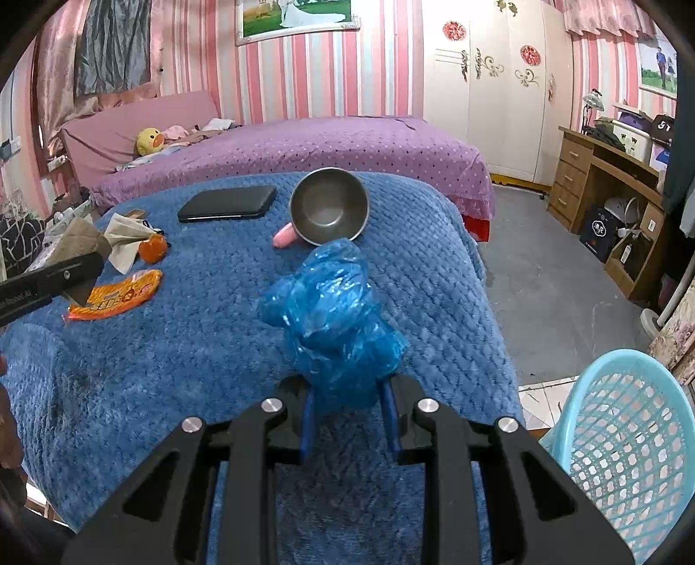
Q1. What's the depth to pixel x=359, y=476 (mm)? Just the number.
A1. 110

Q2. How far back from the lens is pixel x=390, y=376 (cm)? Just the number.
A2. 9

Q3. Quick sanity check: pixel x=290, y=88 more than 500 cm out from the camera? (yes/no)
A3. no

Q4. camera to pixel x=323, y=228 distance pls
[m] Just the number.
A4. 0.29

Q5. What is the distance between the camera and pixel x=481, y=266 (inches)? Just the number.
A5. 15

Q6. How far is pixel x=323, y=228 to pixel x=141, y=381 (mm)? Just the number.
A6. 233

